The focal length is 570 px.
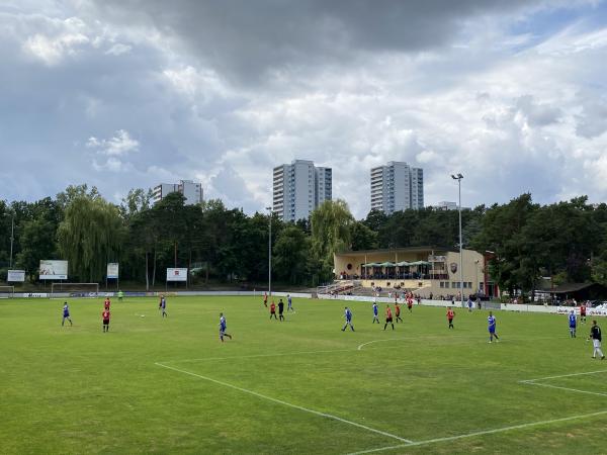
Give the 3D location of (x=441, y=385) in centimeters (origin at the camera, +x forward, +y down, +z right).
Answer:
(1955, 542, 473)

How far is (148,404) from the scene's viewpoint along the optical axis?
54.2 ft

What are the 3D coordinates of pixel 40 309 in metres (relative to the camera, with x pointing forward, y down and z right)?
(60.38, 8.72, -27.77)

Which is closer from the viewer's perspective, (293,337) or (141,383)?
(141,383)

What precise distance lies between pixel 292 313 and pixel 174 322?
13888mm

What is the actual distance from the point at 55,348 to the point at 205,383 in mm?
12736

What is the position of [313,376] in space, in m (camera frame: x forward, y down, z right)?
(21.27, 5.56, 0.36)

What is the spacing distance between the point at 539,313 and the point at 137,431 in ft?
179

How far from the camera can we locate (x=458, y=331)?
1555 inches

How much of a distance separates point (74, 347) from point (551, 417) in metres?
22.8

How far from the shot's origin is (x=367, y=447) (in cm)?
1272

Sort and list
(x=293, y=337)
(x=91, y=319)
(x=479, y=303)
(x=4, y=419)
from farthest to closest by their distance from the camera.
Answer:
(x=479, y=303)
(x=91, y=319)
(x=293, y=337)
(x=4, y=419)

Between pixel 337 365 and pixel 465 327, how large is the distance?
72.2 ft

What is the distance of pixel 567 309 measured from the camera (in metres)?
59.0

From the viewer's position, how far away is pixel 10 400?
55.1ft

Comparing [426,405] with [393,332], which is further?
[393,332]

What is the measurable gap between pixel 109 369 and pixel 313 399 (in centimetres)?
932

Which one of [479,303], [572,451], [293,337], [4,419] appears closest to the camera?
[572,451]

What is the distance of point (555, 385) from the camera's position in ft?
65.3

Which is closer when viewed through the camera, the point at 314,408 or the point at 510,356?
the point at 314,408

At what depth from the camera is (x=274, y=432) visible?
13891 millimetres

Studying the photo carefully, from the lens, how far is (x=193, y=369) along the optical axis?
2256 cm

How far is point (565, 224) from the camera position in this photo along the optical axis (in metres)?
76.8
